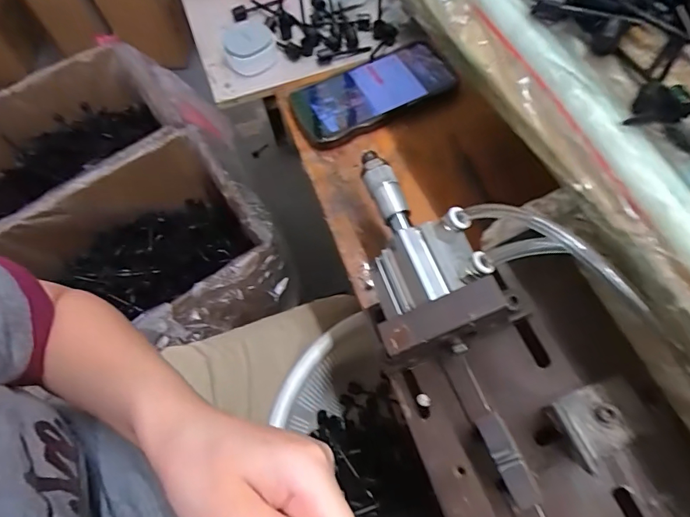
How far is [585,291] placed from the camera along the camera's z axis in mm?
291

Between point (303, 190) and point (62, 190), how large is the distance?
0.620 meters

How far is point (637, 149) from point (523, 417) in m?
0.167

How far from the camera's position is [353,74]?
1.439ft

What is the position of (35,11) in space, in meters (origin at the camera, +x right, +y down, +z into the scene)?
(-0.924, -0.740, 1.270)

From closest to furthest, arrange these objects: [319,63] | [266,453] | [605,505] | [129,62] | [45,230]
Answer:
[266,453], [605,505], [319,63], [45,230], [129,62]

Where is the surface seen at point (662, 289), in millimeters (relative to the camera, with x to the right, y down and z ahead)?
(148, 15, 198)

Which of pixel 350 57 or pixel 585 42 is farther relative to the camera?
pixel 350 57

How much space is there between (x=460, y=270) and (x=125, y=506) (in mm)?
304

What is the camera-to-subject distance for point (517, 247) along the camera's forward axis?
23.2 centimetres

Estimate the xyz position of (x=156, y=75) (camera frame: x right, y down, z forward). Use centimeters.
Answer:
(-43.9, -42.7, 98.9)

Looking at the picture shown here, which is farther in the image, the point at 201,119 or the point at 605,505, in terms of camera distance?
the point at 201,119

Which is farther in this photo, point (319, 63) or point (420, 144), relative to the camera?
point (319, 63)

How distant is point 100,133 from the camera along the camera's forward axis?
0.937 m

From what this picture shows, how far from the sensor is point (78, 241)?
783mm

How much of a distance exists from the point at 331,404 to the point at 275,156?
928 millimetres

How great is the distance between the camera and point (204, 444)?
19.1 cm

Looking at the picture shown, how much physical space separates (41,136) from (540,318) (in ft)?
3.530

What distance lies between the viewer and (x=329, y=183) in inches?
15.89

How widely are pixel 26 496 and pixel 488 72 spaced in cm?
35.3

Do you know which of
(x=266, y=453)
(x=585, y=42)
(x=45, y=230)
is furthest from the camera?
(x=45, y=230)

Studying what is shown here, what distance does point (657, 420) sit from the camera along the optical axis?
0.238m

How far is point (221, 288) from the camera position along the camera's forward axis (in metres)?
0.651
